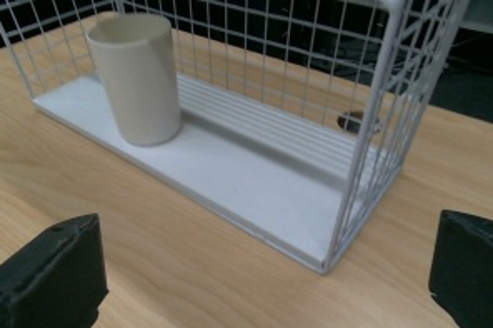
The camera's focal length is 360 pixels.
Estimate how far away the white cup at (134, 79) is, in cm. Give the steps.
Actual size ~ 6.0 cm
Edges: (106, 87), (174, 70)
Apparent size = sqrt((174 - 106)**2 + (87 - 70)**2) = 70 px
Depth = focal length * actual size / apparent size = 360 * 6.0 / 70 = 30.9 cm
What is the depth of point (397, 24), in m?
0.145
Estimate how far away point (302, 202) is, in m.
0.297
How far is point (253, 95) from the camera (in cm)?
44.8
